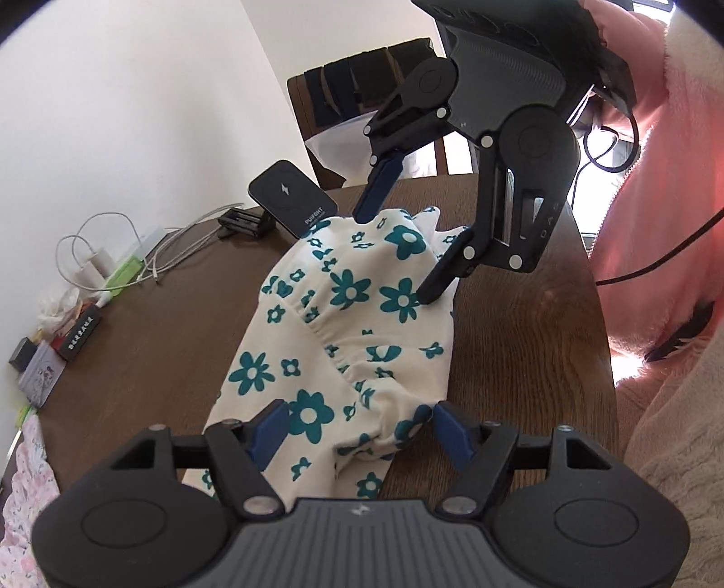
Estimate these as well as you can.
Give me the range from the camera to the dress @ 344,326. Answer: Approximately 8.4 inches.
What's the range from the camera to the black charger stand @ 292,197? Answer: Approximately 12.8 inches.
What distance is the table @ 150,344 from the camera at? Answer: Approximately 13.7 inches.
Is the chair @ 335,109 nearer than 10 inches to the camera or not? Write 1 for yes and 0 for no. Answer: 0
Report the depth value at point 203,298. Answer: Approximately 14.5 inches.
